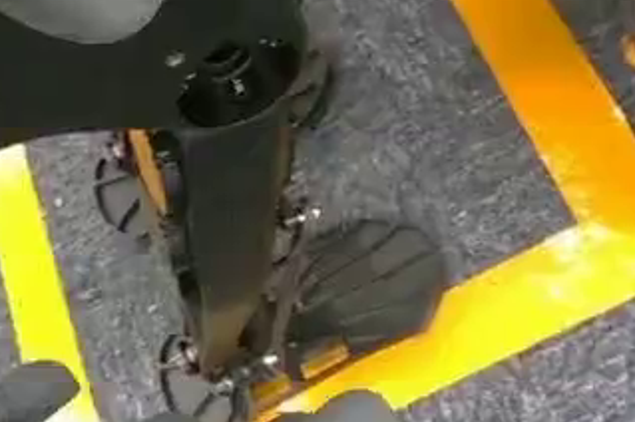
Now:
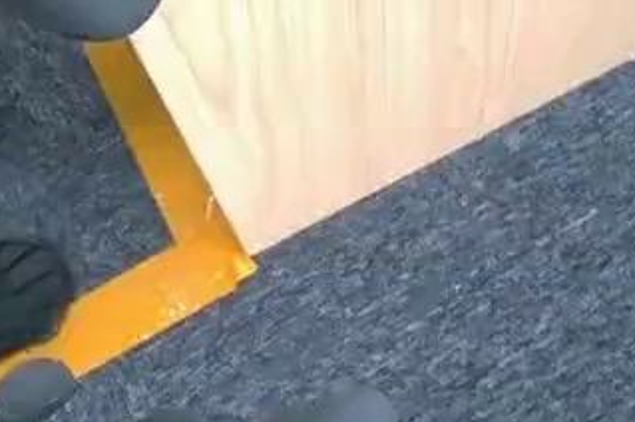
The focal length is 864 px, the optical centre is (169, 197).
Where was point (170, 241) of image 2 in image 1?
[569, 221]
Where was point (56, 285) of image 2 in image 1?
[429, 271]
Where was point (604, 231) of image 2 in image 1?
out of view
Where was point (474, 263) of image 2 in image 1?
out of view
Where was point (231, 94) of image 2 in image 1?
out of view
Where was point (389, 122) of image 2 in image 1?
out of view
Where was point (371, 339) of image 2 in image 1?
out of view
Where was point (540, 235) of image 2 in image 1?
out of view
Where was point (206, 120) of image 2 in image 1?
out of view
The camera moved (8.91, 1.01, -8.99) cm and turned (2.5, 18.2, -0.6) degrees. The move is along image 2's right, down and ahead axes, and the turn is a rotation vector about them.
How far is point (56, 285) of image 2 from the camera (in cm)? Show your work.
Match in image 1: (429, 271)
Lens distortion: small
With the camera's turn undone = (429, 271) rotated by (-2.5, -18.2, 0.6) degrees = (147, 307)
Shift in x = 147 - 56 = 91 px
Pixels from centre = 147 - 169 = -22 px
Depth = (focal length · move right - pixels from centre · move ahead) / shift = (864 · 8.91 - (-22) · (-8.99)) / 91 = (7698.24 - 197.78) / 91 = 7500.46 / 91 = 82.4 cm
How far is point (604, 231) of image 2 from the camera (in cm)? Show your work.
Match in image 1: out of view, so can't triangulate
Depth by eye ≈ 74.7 cm
